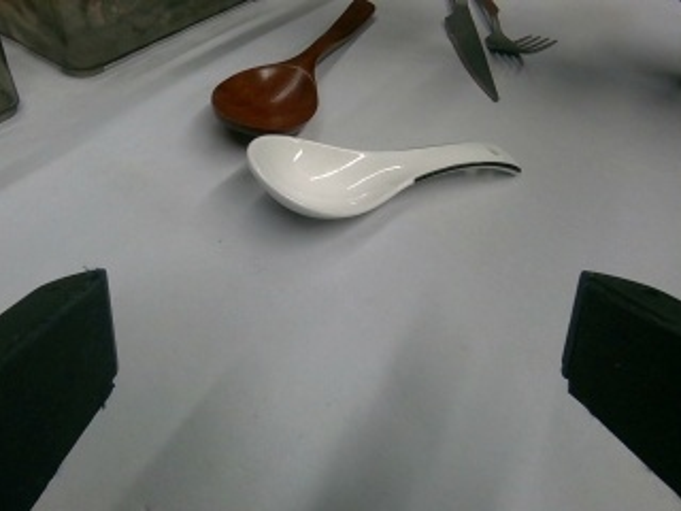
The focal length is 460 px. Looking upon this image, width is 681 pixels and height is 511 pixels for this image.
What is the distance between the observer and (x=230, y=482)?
114 millimetres

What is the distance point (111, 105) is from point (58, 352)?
0.527 feet

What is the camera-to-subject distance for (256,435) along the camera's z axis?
0.12 meters

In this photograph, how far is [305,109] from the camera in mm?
203

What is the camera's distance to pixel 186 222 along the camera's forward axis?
0.16m

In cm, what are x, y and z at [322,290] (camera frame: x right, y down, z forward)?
(-0.7, 1.2, 15.8)

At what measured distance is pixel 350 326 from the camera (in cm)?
15.1

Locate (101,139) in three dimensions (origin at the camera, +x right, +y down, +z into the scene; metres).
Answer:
(-0.097, -0.047, 0.178)

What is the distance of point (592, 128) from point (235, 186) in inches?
8.34

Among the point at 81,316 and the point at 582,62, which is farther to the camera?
the point at 582,62

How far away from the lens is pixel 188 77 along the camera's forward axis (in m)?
0.22

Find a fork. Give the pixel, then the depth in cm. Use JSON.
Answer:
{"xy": [507, 43], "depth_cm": 31.8}

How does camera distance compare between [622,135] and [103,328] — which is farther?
[622,135]

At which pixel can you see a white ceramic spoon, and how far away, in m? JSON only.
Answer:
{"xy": [358, 177], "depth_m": 0.179}

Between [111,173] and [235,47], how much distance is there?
0.11 metres

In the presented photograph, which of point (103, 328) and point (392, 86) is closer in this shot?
point (103, 328)

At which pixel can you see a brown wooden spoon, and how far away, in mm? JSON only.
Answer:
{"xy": [277, 90], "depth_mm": 199}

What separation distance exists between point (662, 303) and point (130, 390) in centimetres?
12.0

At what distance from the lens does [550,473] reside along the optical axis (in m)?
0.14

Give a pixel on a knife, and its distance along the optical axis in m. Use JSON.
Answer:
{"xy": [469, 41], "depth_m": 0.311}

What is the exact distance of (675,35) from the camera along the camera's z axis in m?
0.41
